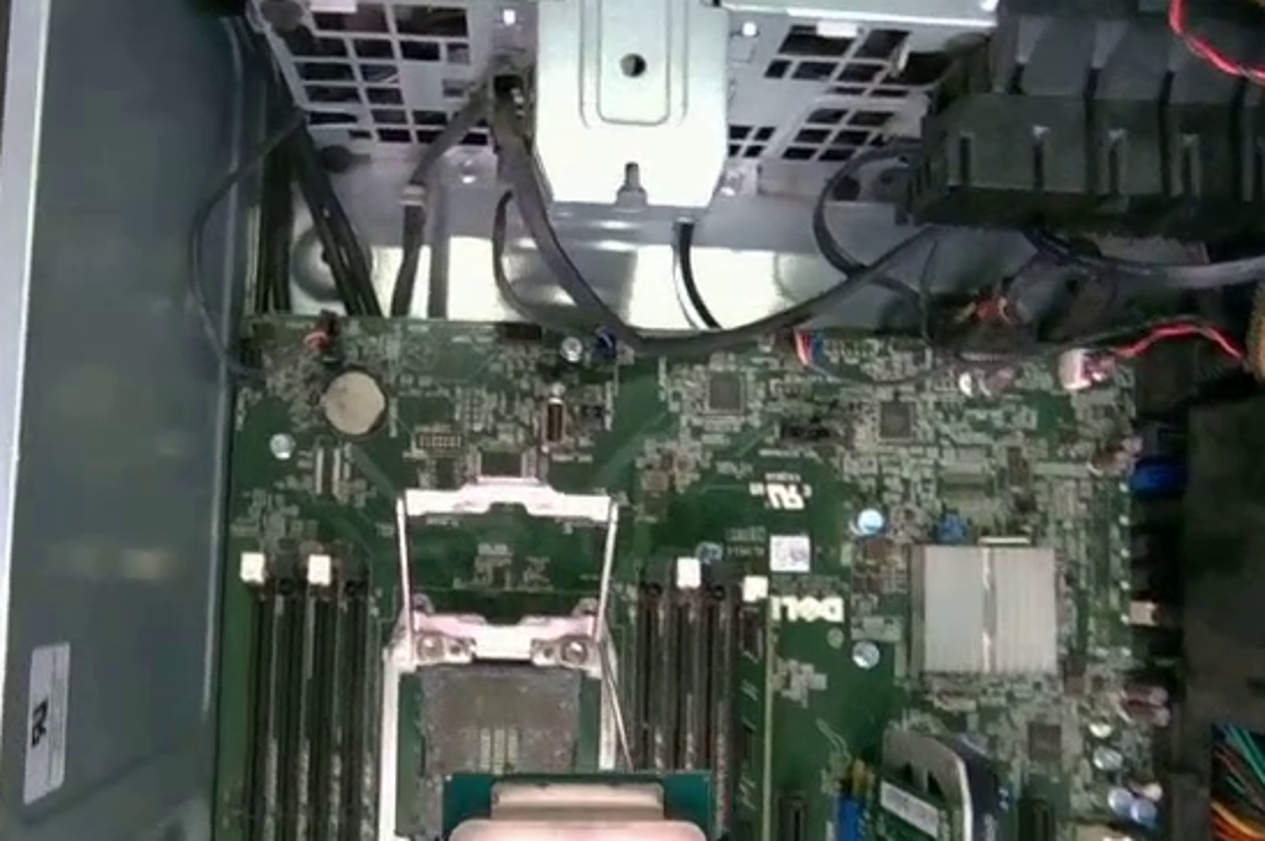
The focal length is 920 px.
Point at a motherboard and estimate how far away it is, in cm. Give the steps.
Pixel: (822, 578)
Opposite edges: (221, 636), (1151, 692)
Size in the image = √((1151 - 221)² + (692 - 636)²) = 932 px
Actual size ≈ 30.6 cm
Depth = focal length × actual size / size in the image = 920 × 30.6 / 932 = 30.2 cm
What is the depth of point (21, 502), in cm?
15.5
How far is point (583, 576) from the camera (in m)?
0.302
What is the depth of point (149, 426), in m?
0.231
